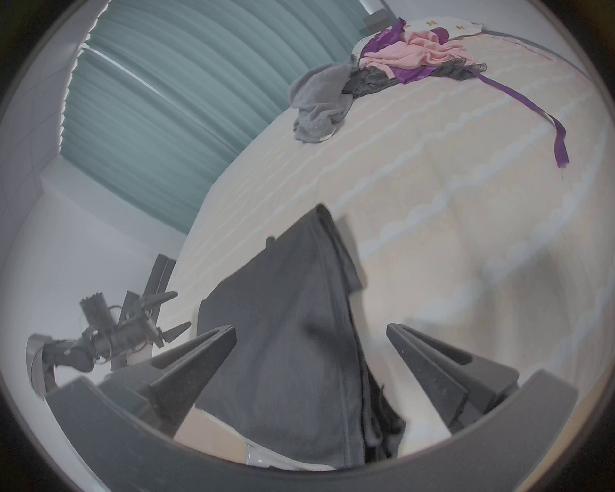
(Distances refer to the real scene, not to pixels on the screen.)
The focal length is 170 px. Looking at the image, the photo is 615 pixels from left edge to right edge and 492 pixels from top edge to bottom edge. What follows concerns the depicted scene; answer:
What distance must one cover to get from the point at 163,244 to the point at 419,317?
9.149 ft

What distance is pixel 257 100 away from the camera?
1077 mm

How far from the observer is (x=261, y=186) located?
39.8 centimetres

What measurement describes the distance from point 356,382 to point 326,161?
28.9 cm

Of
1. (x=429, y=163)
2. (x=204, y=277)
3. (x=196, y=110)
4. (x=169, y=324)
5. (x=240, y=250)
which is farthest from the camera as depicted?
(x=196, y=110)

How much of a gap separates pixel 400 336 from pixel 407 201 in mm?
118

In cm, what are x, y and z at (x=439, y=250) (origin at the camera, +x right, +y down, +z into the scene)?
(9.9, 0.3, 10.4)

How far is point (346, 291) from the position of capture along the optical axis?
0.418ft

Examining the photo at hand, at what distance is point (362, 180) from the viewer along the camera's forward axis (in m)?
0.188

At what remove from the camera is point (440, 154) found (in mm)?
131

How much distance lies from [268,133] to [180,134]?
46.36 inches

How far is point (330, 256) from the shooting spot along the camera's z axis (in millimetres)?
139

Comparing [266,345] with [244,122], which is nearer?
[266,345]

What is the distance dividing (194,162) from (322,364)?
2.052m

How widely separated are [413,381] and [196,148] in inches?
79.78

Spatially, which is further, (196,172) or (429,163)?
(196,172)

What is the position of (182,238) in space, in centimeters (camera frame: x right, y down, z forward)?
(-190.5, -12.6, 217.2)

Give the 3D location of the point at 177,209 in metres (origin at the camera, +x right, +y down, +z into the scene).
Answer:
(-1.779, -0.500, 1.898)

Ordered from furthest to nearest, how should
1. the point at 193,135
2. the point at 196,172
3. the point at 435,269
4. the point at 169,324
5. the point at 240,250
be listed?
the point at 196,172
the point at 193,135
the point at 169,324
the point at 240,250
the point at 435,269

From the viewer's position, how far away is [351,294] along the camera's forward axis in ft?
0.452

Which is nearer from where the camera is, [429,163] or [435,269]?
[435,269]

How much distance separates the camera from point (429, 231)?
0.115 metres

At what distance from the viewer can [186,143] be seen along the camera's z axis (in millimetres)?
1261
